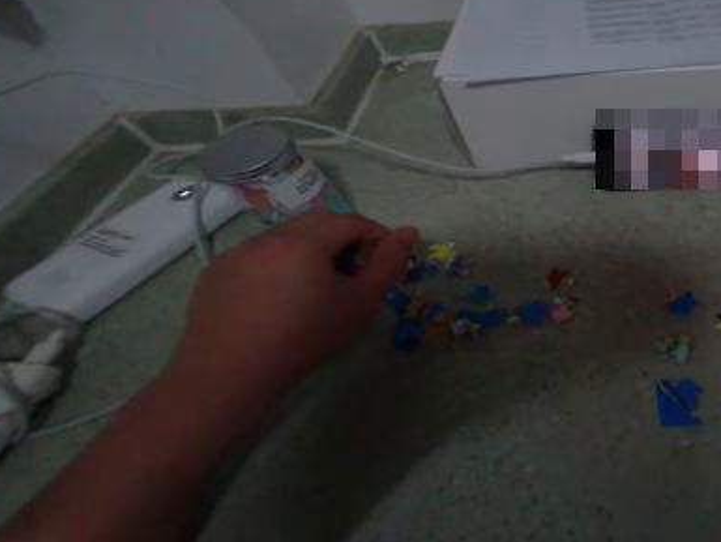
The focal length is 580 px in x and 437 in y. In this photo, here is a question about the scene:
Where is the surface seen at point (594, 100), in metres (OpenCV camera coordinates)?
(0.155, -0.155, 0.376)

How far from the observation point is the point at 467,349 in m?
0.381

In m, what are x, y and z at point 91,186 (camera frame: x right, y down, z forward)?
(-0.211, -0.101, 0.610)

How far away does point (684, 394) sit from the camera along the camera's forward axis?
1.011ft

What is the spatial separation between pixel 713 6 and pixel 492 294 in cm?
31.8

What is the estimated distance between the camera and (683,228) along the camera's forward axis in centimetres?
36.9

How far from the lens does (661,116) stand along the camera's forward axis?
0.361 m

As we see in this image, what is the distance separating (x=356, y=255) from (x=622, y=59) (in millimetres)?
234

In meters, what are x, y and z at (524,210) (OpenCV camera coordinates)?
(0.117, -0.054, 0.436)

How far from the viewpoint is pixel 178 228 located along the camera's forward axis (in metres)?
0.511

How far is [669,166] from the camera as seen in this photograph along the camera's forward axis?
0.373 m

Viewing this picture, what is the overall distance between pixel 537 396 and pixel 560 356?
0.101 feet

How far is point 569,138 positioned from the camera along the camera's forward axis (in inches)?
15.72

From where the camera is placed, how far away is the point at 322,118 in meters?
0.547

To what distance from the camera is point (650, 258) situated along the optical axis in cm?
36.8
